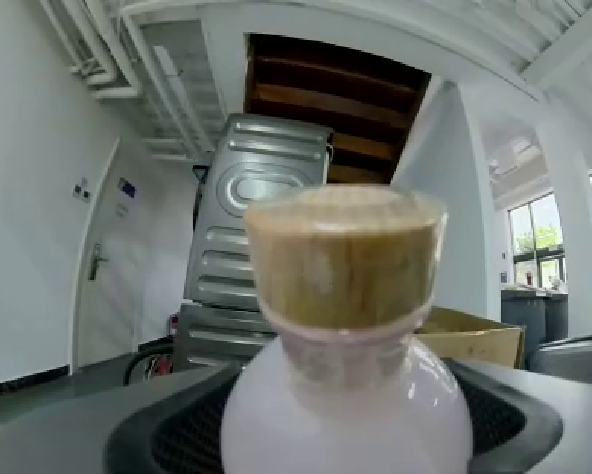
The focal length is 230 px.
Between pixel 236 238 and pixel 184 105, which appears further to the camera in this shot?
pixel 184 105

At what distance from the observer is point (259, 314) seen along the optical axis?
799 mm

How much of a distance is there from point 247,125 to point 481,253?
1.24 metres

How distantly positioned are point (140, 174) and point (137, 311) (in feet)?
5.04

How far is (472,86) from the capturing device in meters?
1.10

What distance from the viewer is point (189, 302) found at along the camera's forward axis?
81.1cm

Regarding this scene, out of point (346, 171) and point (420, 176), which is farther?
point (346, 171)

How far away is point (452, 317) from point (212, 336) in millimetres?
1090

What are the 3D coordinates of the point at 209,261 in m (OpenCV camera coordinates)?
(-0.318, 0.086, 0.836)

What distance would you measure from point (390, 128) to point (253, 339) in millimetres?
1682

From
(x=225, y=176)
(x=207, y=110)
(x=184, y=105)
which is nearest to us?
(x=225, y=176)

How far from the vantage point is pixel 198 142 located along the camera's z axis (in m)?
2.35

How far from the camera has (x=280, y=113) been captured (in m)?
1.64

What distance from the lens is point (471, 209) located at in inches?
38.56

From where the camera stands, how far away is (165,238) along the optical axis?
118.67 inches

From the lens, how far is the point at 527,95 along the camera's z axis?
0.95 metres

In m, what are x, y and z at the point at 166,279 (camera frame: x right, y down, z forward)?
(-1.809, 0.567, 3.066)
